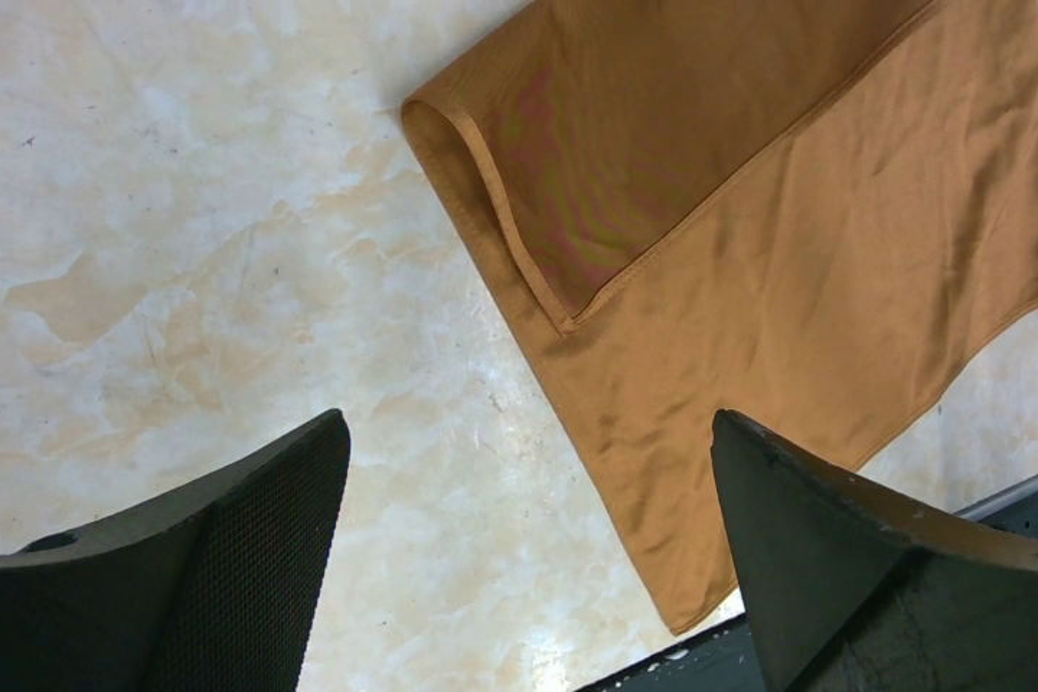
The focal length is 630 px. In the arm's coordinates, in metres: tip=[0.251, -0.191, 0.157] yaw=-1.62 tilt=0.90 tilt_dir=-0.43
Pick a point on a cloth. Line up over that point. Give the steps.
Cloth: pixel (747, 179)
Where the gripper would land: (394, 374)
Offset right in the image ≈ 0.198 m
Offset up in the image ≈ 0.104 m
Image right, in the arm's axes = (cos(yaw), sin(yaw)) = (cos(-1.62), sin(-1.62)) = (-0.049, -0.999)
Image up, in the arm's axes = (-sin(yaw), cos(yaw)) = (0.999, -0.049)
Move = offset right · image right + offset up · image up = 0.198 · (-0.049, -0.999) + 0.104 · (0.999, -0.049) = (0.094, -0.203) m
Goal = tip + move = (0.251, -0.191) + (0.094, -0.203) = (0.345, -0.394) m
Length of the move = √(0.094² + (-0.203)²) = 0.224 m
Lined up before the move (within 0.02 m)? 0.224 ≥ 0.02, so no
